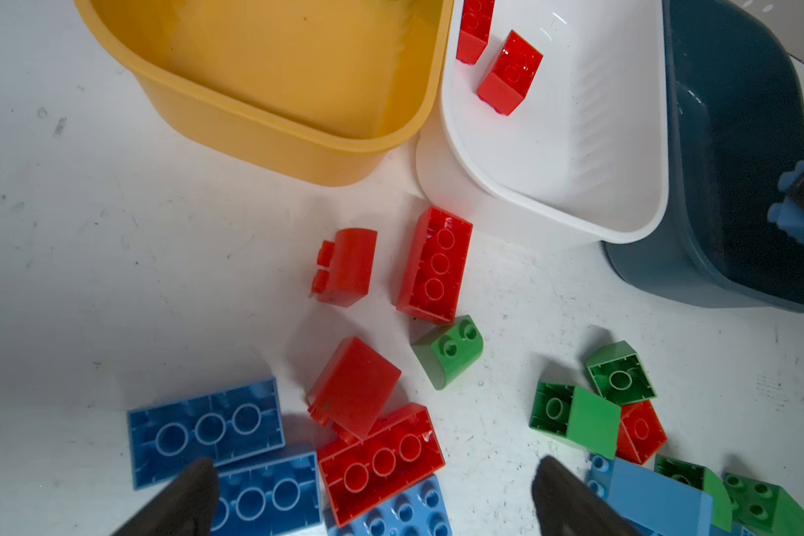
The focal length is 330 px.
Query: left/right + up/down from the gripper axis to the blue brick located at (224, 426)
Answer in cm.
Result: Left by 6.9 cm, down by 3.8 cm.
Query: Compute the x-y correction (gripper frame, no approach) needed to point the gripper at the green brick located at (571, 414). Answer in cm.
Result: Right by 12.4 cm, down by 7.0 cm.
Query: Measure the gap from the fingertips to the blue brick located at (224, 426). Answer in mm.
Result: 93 mm.
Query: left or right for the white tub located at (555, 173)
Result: Right.
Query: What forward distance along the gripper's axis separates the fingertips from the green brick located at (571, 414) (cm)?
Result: 8.4 cm.
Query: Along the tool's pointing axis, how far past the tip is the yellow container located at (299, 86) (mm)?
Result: 189 mm.
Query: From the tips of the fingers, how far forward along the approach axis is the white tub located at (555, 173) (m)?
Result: 0.217 m.
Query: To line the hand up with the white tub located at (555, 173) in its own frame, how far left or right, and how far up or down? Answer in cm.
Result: Right by 15.3 cm, up by 4.3 cm.
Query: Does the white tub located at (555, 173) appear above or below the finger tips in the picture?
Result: Above.
